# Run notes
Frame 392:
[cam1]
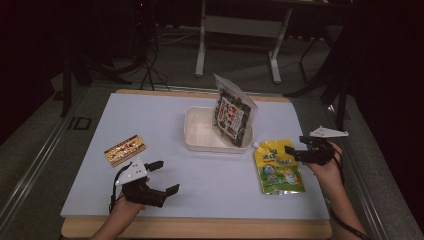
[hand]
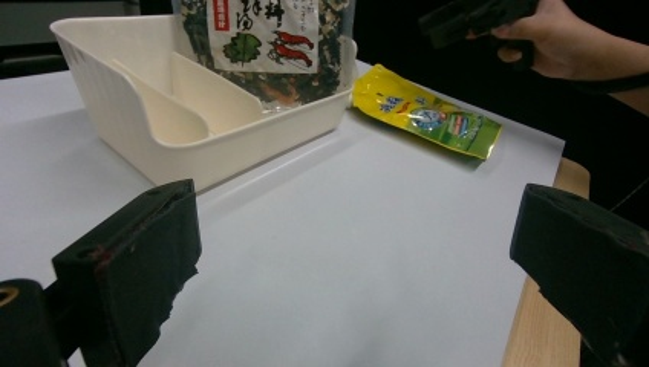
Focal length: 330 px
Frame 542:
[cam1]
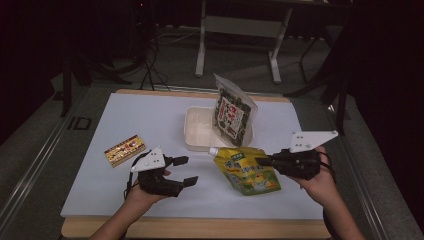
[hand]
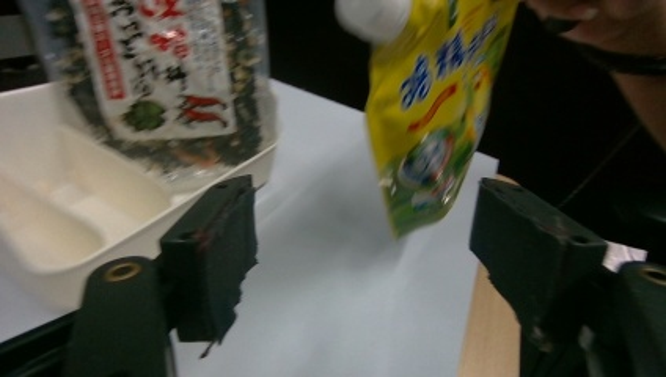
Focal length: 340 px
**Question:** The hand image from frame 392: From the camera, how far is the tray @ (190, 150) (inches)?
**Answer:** 8.6

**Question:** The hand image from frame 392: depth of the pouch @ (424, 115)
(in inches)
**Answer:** 15.6

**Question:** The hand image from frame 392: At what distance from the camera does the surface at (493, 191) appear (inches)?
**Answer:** 13.2

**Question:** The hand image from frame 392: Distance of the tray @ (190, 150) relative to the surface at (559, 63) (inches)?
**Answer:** 15.1

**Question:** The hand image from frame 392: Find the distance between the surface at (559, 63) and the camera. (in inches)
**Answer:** 14.0

